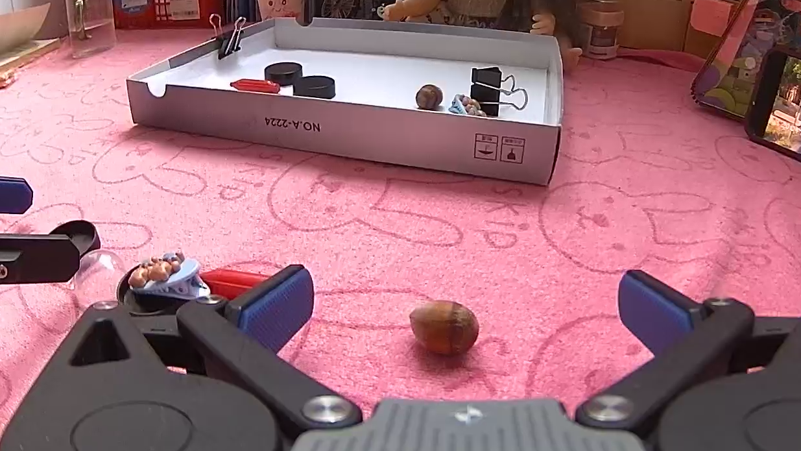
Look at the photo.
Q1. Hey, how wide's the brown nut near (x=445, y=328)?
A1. 2.2 cm

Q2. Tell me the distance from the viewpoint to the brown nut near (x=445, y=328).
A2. 14.9 cm

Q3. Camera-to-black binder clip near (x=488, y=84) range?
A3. 33.9 cm

